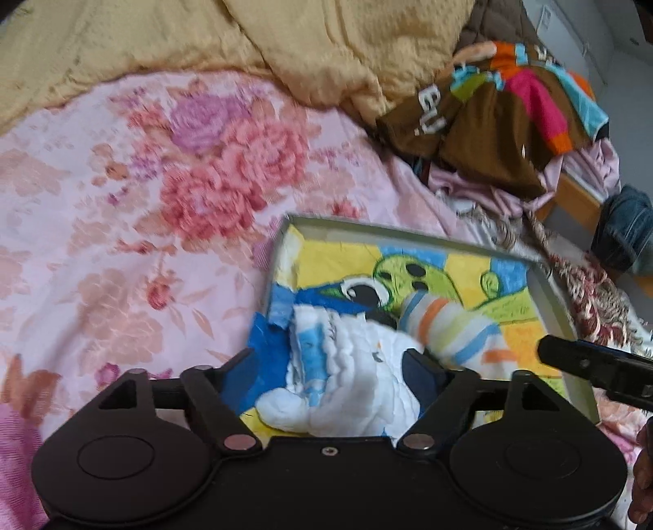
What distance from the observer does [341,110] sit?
50.9 centimetres

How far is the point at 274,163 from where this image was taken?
41.8 centimetres

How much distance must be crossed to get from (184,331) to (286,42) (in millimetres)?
532

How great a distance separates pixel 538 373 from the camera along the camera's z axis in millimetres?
277

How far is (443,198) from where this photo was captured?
482 millimetres

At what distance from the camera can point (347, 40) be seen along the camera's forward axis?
550mm

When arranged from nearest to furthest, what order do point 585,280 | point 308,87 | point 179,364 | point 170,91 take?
point 179,364 < point 585,280 < point 170,91 < point 308,87

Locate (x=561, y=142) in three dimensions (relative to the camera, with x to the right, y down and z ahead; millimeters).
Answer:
(393, -236, 369)

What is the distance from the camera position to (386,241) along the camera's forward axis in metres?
0.35

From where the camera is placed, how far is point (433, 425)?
0.07 meters

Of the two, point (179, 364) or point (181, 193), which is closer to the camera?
point (179, 364)

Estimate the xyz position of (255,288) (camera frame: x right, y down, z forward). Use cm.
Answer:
(-7.2, 0.7, 28.8)

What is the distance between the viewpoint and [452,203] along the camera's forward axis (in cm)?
48.4

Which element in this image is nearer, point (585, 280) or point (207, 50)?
point (585, 280)

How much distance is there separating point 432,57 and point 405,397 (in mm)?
643

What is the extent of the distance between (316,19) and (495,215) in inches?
23.38

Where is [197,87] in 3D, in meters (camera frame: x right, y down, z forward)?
(-0.219, -0.320, 0.393)

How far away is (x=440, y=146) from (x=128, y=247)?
1.611 ft

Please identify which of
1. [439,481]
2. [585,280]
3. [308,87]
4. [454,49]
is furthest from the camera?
[454,49]

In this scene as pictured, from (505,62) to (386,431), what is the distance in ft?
2.25

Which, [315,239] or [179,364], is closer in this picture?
[179,364]

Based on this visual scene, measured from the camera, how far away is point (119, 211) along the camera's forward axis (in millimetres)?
270

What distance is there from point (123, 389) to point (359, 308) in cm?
23.5
